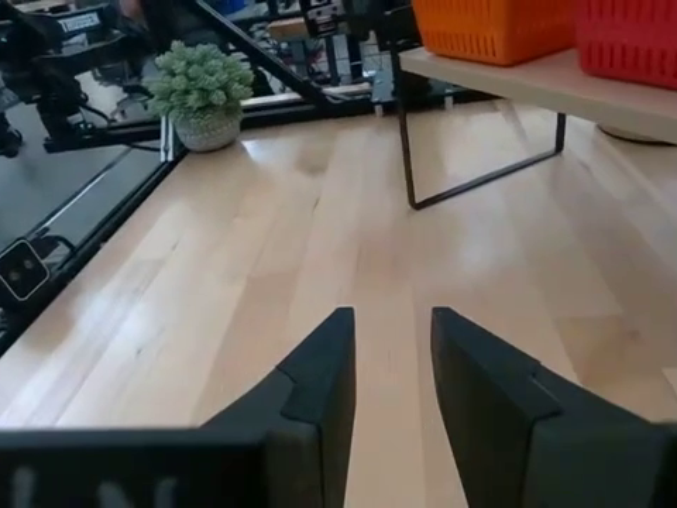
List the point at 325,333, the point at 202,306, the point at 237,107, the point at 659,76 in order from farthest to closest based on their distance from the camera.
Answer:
1. the point at 237,107
2. the point at 202,306
3. the point at 659,76
4. the point at 325,333

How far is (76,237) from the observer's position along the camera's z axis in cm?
51.3

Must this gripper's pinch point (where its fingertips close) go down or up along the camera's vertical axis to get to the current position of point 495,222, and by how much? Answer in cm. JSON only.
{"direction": "up", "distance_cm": 4.8}

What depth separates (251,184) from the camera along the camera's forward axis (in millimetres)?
575

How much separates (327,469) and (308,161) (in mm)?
567

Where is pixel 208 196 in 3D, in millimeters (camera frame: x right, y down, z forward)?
(-157, -69, 562)

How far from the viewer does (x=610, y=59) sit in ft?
0.766

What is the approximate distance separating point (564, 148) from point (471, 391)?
0.526 m

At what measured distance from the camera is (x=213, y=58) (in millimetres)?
624

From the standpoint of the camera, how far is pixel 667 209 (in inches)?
15.21

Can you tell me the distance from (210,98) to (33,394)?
423mm

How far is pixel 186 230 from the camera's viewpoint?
49.4cm

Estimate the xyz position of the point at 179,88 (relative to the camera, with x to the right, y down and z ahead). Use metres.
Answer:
(-0.210, -0.220, 0.615)

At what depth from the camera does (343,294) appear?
14.18 inches

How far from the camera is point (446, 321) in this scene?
9.8 cm

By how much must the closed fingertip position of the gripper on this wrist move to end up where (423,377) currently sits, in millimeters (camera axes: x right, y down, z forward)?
(37, 56, 169)

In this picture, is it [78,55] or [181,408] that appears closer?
[181,408]

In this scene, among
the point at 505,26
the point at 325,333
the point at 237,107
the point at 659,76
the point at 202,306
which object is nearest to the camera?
the point at 325,333

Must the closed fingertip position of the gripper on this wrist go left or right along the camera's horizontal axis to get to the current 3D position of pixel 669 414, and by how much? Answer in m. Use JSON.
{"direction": "right", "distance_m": 0.158}

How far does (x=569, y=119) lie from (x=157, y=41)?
1.935 ft

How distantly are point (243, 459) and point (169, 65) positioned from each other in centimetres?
67.9

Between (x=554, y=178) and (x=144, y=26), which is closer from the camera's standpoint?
(x=554, y=178)

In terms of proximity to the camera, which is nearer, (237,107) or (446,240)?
(446,240)

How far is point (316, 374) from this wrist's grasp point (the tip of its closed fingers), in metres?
0.041

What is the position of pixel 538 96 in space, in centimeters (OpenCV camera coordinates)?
(11.7, -9.2, 26.3)

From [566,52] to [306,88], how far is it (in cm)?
48.2

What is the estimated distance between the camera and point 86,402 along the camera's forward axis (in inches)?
12.09
